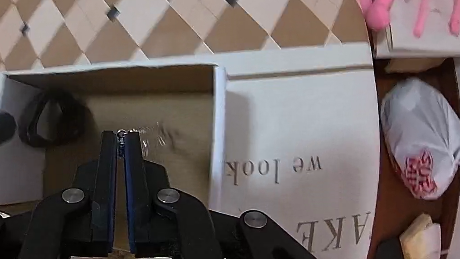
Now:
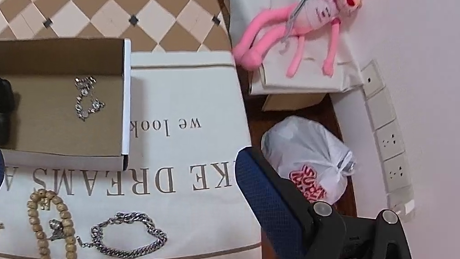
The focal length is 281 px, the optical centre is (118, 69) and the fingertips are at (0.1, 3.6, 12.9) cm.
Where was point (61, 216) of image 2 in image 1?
out of view
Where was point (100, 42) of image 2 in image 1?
[181, 69]
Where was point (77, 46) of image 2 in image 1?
[151, 73]
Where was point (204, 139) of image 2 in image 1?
[325, 186]
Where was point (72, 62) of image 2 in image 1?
[145, 85]
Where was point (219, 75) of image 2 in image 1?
[353, 85]
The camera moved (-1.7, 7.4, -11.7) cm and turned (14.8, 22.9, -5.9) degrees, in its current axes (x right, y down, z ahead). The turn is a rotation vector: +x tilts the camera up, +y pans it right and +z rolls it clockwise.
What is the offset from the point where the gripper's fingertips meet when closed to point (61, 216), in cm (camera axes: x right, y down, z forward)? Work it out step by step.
Same point in image 1: out of view, so can't triangulate
Depth ≈ 25.1 cm
Right of the camera ≈ -5.8 cm
Down from the camera ≈ 14.9 cm
From the fingertips = (right, down, depth) - fingertips = (-5.8, 14.9, 25.1) - (0.1, 3.6, 12.9) = (-5.9, 11.3, 12.2) cm
If I closed now, would that point be between the fingertips? no
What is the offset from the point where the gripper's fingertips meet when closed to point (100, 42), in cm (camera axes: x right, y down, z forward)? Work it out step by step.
Same point in image 1: (181, 69)
Lens distortion: small
Without the rotation = (181, 69) rotated by (-14.8, -22.9, 5.9) degrees = (63, 145)
Parallax in y = 145 - 42 = 103 px
Pixels from centre = 145 - 69 = 76 px
Depth = (focal length · move down - pixels from centre · move ahead) / parallax = (281 · 7.4 - 76 · (-11.7)) / 103 = (2079.4 - (-889.2)) / 103 = 2968.6 / 103 = 28.8 cm
Right of the camera = (x - centre x) · depth / focal length = (100 - 118) · 28.8 / 281 = -1.8 cm
Down from the camera = (y - centre y) · depth / focal length = (42 - 69) · 28.8 / 281 = -2.8 cm
From the fingertips = (right, down, depth) - fingertips = (-1.8, -2.8, 28.8) - (0.1, 3.6, 12.9) = (-1.9, -6.4, 15.9) cm
If I closed now, would that point be between the fingertips? no
